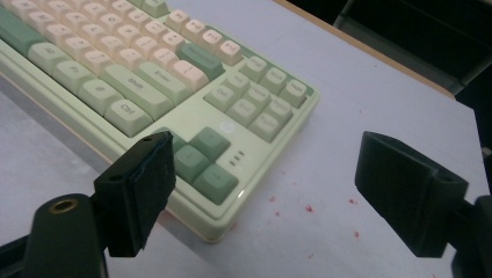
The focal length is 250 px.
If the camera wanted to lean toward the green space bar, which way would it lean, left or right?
Left.

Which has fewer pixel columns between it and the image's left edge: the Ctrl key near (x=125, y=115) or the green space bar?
The green space bar.

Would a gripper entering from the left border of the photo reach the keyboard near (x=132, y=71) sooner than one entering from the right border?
Yes.

